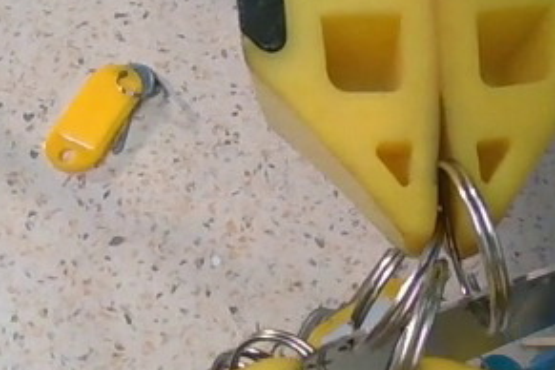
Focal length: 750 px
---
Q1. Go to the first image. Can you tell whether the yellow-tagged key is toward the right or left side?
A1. Left

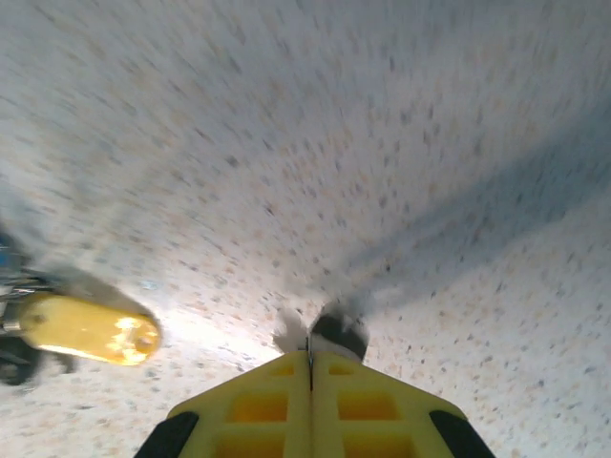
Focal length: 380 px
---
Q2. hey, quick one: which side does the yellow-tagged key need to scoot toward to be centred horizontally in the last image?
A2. Right

